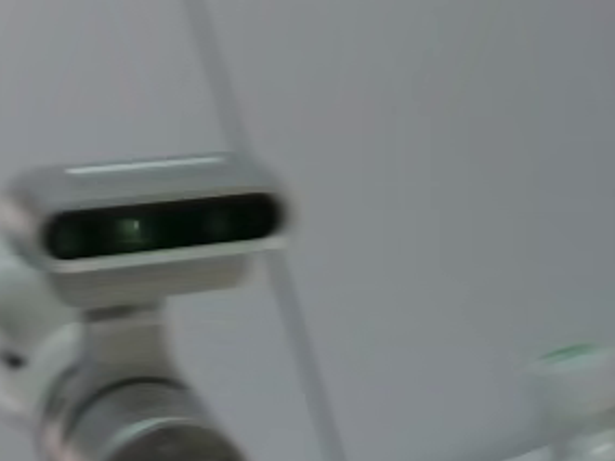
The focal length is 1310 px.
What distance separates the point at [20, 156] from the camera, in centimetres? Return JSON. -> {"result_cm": 87.0}
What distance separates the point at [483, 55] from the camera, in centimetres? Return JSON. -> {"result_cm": 94.3}
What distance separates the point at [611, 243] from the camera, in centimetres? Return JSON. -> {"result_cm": 97.0}
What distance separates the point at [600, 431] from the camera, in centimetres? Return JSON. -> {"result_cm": 41.5}
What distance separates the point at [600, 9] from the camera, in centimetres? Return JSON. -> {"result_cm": 96.3}
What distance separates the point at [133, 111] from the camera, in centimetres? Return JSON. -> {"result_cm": 88.6}
